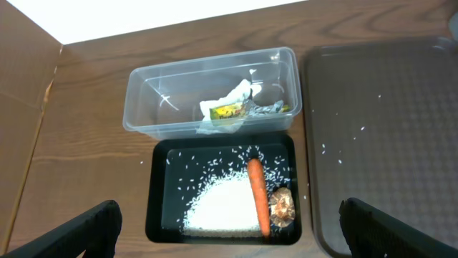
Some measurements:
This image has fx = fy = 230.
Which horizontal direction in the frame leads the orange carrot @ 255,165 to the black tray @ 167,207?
Left

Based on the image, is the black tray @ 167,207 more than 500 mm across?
No

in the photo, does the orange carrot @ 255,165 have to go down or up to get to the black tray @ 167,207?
Down

